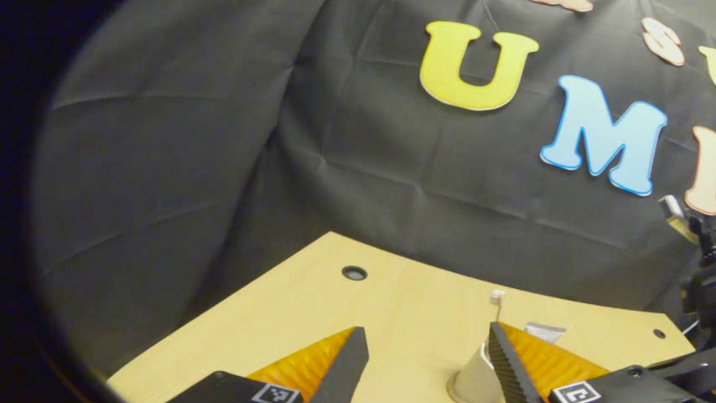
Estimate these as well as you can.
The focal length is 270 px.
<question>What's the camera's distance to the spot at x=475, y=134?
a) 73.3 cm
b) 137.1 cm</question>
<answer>a</answer>
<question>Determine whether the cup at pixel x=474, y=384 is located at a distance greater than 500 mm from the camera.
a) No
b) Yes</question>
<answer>a</answer>
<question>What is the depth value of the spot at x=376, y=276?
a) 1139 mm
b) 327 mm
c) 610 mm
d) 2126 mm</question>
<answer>c</answer>
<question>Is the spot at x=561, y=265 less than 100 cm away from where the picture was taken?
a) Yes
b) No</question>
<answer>a</answer>
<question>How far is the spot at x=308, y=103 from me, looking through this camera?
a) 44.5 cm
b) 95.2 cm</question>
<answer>b</answer>
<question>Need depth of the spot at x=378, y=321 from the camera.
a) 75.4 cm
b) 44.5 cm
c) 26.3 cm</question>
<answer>b</answer>
